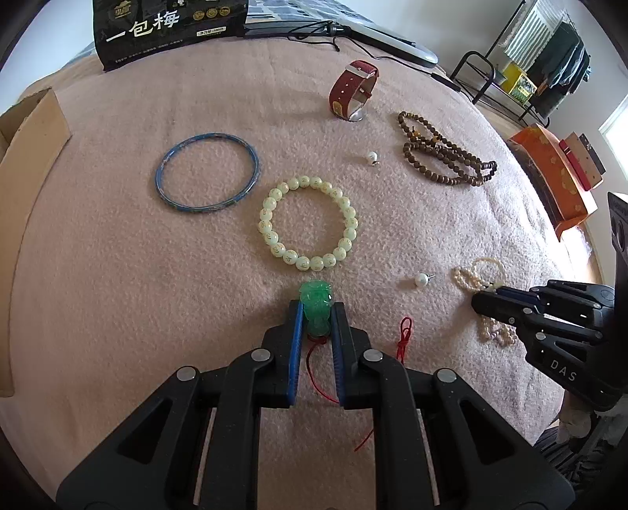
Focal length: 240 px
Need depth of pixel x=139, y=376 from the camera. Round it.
3 in
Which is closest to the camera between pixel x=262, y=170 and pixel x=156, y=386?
pixel x=156, y=386
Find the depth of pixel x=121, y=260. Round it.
4 in
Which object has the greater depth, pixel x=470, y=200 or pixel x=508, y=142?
pixel x=508, y=142
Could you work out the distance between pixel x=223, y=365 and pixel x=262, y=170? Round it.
5 in
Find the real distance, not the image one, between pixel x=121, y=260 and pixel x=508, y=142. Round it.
75 in
